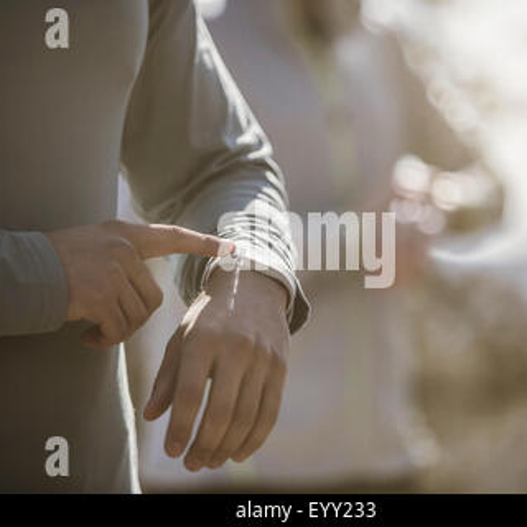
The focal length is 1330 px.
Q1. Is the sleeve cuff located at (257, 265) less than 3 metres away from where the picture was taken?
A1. Yes

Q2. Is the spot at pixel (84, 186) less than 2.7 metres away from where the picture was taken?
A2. Yes

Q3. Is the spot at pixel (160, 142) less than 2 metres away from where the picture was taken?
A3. Yes

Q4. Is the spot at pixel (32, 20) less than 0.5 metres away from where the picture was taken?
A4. No

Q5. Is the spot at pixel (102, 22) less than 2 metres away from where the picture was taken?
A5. Yes

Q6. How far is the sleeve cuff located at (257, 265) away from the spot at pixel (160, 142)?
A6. Around 21.5 centimetres

